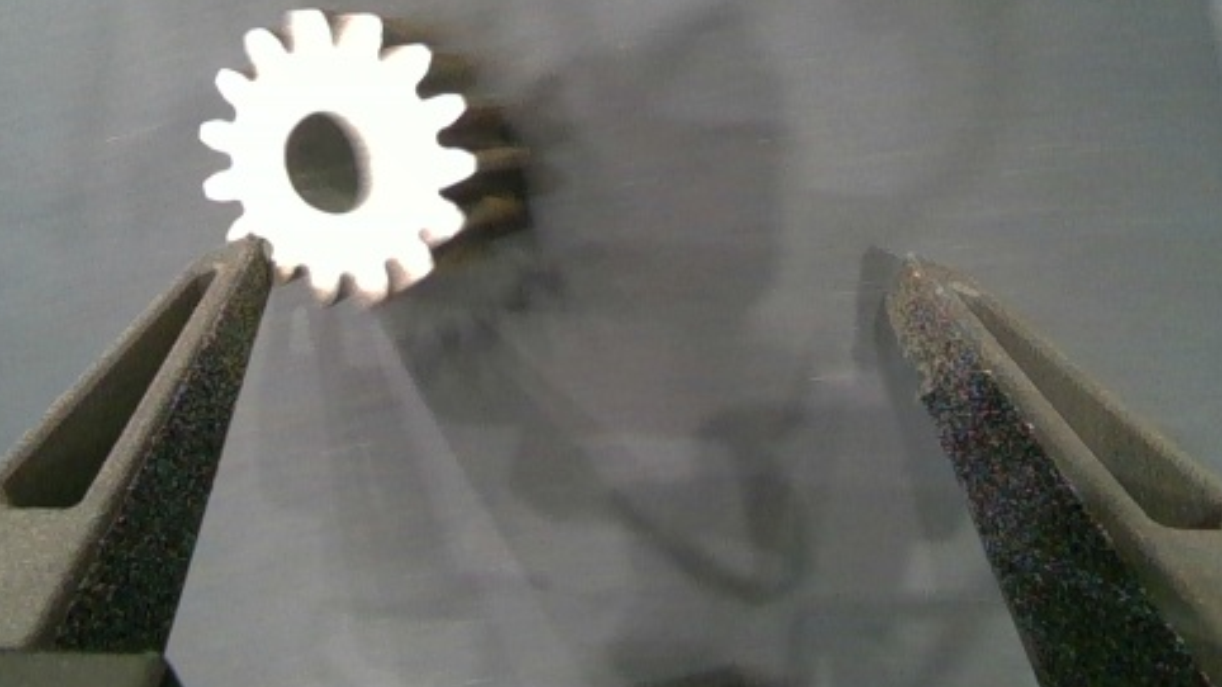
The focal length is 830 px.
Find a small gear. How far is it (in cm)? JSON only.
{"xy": [346, 79], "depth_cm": 11.4}
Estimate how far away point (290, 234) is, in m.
0.120
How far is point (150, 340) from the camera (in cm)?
9.9
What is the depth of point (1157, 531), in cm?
7.6
